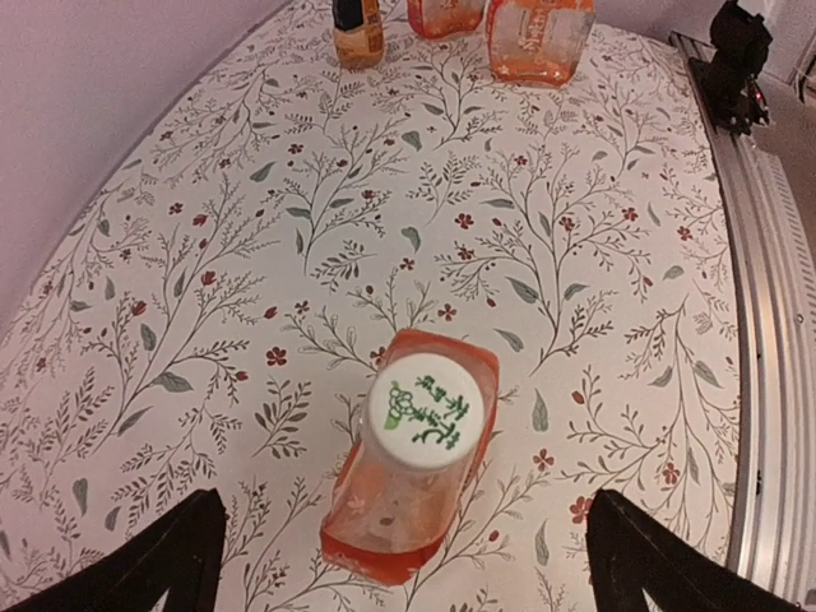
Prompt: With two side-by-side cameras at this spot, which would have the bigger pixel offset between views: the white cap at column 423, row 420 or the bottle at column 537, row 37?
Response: the white cap

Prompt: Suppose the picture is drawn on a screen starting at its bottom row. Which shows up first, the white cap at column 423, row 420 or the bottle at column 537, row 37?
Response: the white cap

